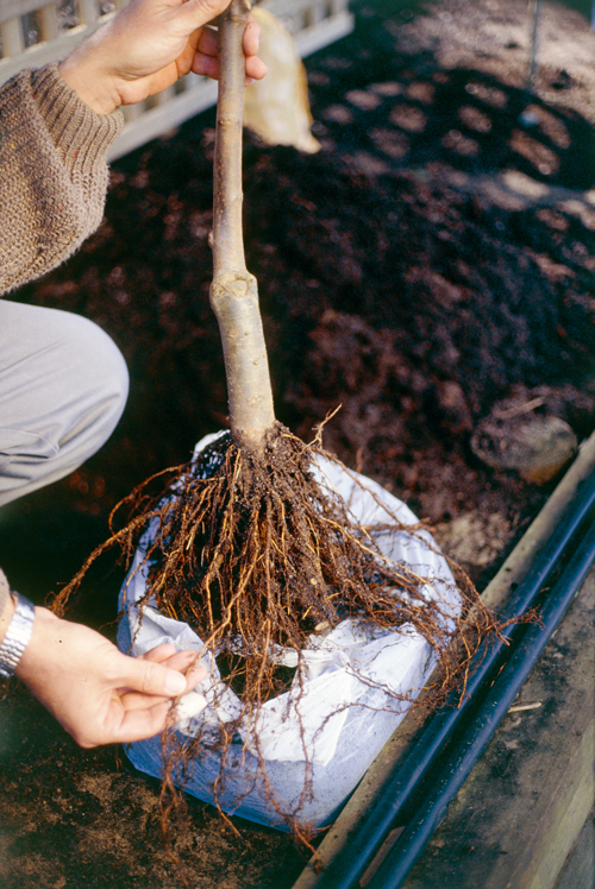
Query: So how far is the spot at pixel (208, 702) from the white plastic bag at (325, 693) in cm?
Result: The distance separating the spot at pixel (208, 702) and the white plastic bag at (325, 693) is roughly 10.2 cm.
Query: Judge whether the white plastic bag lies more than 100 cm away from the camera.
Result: no
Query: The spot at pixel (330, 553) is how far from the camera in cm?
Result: The spot at pixel (330, 553) is at a depth of 76.4 cm.
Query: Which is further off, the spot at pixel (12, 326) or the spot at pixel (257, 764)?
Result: In terms of distance to the camera, between the spot at pixel (12, 326) and the spot at pixel (257, 764) the larger belongs to the spot at pixel (12, 326).
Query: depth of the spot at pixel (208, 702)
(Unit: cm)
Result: The depth of the spot at pixel (208, 702) is 70.6 cm.
